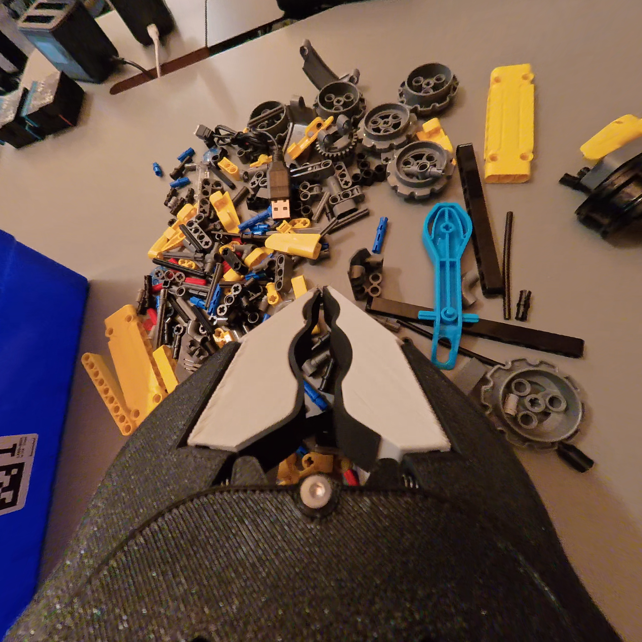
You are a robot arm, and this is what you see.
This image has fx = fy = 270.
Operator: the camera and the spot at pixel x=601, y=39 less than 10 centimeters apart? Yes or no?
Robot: No.
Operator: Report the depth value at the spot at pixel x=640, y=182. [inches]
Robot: 4.7 inches.
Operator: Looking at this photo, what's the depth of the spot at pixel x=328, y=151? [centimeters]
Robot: 18.5 centimeters.
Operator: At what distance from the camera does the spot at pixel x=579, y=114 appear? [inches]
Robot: 6.5 inches.
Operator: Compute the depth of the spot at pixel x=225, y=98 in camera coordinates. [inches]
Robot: 9.8 inches.
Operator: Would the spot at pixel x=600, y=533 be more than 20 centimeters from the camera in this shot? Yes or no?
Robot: No.
